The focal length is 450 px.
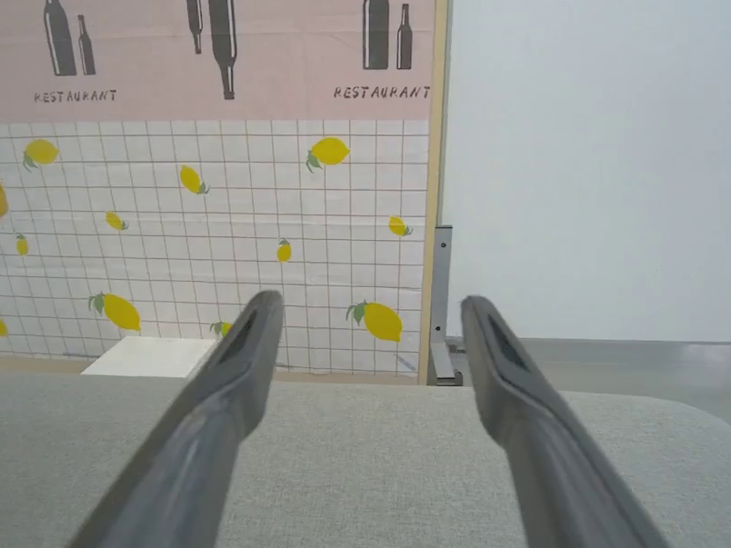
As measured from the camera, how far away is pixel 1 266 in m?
0.96

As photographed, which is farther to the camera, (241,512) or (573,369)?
(573,369)

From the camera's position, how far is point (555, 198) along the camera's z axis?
100.0cm

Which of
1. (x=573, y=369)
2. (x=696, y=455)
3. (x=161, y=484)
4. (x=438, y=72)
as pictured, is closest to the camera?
(x=161, y=484)

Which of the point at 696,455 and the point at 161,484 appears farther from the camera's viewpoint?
the point at 696,455

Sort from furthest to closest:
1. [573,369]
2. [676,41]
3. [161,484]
[573,369] > [676,41] > [161,484]

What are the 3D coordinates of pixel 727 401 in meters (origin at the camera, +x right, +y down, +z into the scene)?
(0.806, 0.283, 0.993)

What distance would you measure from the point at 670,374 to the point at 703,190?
446 mm

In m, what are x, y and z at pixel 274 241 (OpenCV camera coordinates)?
(-0.183, -0.066, 0.894)

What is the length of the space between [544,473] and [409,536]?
26.2 cm

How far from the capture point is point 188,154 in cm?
84.6

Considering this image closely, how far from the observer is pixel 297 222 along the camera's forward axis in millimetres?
877

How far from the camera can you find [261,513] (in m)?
0.30

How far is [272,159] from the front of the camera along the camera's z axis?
83.9cm

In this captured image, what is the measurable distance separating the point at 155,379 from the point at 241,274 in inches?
18.45

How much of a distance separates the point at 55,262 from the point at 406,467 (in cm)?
94.3

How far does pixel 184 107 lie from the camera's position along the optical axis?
0.82 metres

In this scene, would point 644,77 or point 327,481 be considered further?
point 644,77

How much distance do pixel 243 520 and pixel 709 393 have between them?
1.13m

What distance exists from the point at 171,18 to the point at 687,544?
3.169 ft

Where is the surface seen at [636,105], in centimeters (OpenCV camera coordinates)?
(56.6, -35.1, 92.4)

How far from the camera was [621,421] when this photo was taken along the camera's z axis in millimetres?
428

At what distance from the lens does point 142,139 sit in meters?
0.84
